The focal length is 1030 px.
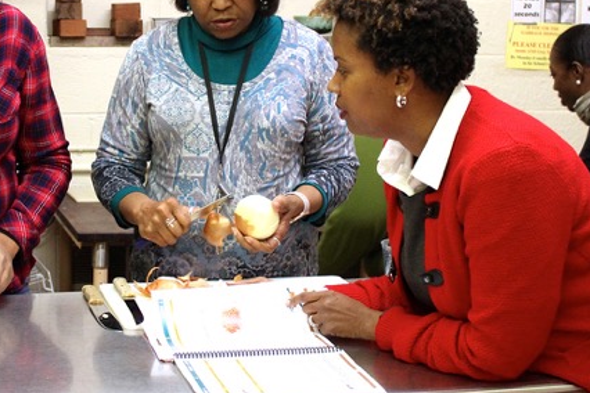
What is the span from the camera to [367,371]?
5.52 feet

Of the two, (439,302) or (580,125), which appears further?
(580,125)

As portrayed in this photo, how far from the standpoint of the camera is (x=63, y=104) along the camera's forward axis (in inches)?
151

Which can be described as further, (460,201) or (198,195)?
(198,195)

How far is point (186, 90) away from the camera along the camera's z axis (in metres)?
2.14

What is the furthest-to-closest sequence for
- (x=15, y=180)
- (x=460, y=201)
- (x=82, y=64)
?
(x=82, y=64) → (x=15, y=180) → (x=460, y=201)

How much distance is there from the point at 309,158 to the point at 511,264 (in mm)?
764

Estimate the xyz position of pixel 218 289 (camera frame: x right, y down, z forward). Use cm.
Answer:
(-15, 18, 202)

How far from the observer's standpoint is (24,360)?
5.50ft

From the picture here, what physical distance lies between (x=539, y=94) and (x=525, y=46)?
21 centimetres

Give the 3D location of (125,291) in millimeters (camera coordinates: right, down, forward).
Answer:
(-337, 189, 2038)

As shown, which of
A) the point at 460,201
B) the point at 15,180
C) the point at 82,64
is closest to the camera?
the point at 460,201

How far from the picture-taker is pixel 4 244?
1.98 m

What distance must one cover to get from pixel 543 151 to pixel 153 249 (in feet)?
3.06

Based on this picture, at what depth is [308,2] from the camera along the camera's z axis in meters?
4.11

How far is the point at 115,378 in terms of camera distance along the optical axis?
160cm

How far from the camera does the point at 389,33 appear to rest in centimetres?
165

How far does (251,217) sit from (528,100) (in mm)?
2537

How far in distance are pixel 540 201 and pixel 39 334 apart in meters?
0.90

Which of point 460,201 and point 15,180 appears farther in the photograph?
point 15,180

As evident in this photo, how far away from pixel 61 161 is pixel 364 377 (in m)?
0.84

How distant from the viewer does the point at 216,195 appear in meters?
2.14

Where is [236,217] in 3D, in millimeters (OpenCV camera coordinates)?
(-115, 42, 2007)
